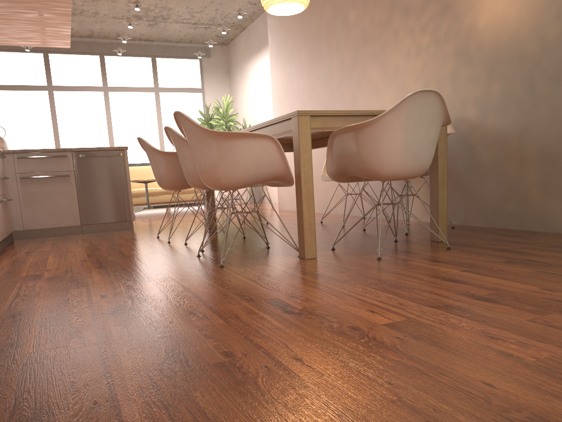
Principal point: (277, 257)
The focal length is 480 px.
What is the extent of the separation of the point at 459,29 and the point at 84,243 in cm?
352

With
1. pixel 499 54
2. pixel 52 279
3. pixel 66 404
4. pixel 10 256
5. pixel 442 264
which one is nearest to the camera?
pixel 66 404

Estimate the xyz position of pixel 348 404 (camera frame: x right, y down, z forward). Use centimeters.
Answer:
(14, 30, 98)

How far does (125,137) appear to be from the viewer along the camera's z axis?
33.0 feet

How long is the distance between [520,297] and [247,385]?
1.10 metres

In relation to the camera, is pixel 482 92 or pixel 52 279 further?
pixel 482 92

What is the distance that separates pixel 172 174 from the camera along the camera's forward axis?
12.8 feet

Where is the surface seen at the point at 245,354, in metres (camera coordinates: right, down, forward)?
(-0.09, 0.26, 1.30)

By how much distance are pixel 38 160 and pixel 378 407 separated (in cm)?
493

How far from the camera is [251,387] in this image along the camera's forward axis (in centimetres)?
109

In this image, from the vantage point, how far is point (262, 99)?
30.2 ft

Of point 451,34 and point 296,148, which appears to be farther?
point 451,34

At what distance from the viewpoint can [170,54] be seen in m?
10.2

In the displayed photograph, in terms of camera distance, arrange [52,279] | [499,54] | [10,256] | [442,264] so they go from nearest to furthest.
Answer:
[442,264] < [52,279] < [499,54] < [10,256]

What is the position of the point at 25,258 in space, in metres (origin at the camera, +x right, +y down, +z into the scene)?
(-1.82, 0.00, 3.49)

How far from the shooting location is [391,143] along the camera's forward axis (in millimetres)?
2544

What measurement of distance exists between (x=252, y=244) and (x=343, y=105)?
2590 millimetres

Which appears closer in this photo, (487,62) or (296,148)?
(296,148)

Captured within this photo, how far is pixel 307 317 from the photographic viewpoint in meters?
1.60

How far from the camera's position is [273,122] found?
2893 millimetres

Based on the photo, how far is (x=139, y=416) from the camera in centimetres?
99

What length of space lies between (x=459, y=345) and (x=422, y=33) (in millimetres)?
3601

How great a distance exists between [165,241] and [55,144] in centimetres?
683
